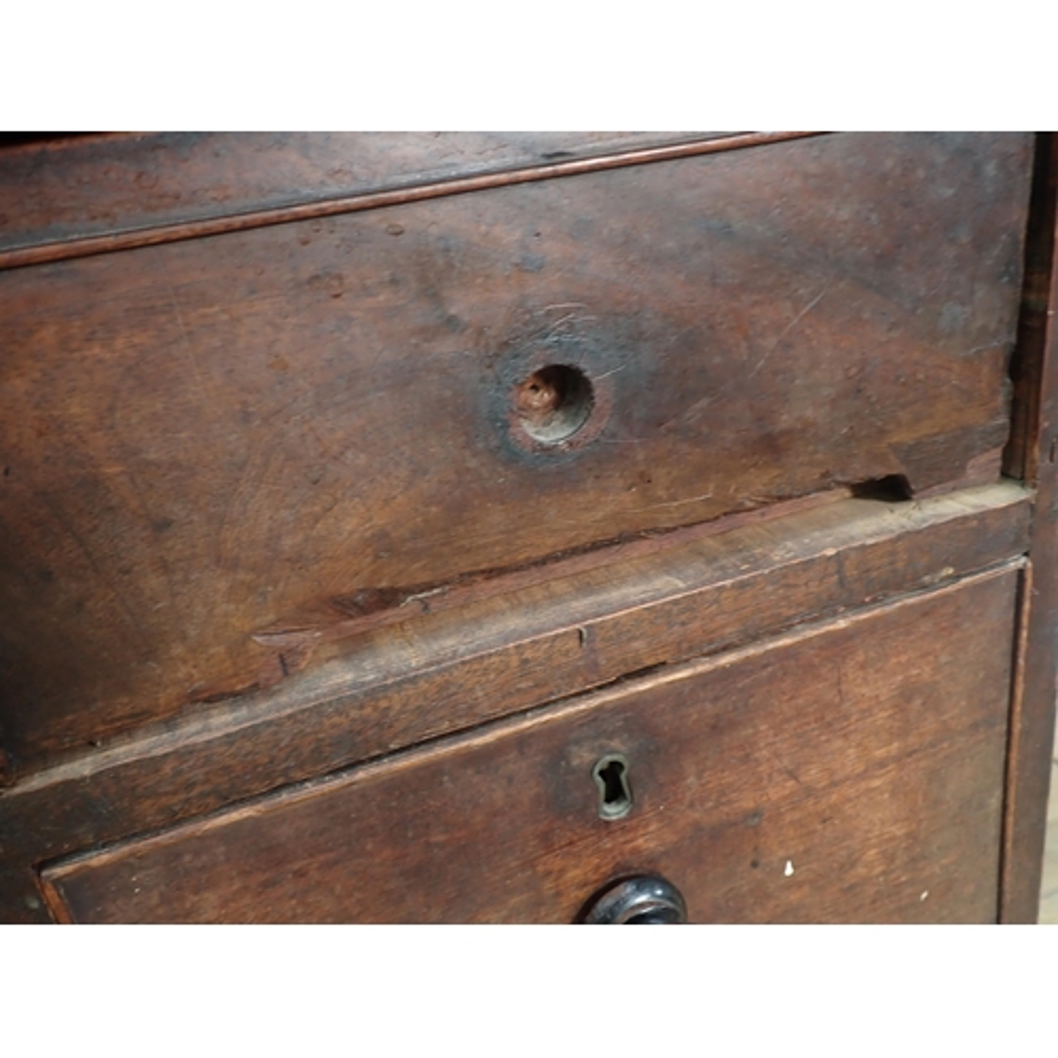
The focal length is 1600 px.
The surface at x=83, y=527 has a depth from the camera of forty-four centimetres.
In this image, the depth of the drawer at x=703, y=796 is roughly fifty-four centimetres.
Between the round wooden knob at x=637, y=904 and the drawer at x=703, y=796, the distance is four centimetres.
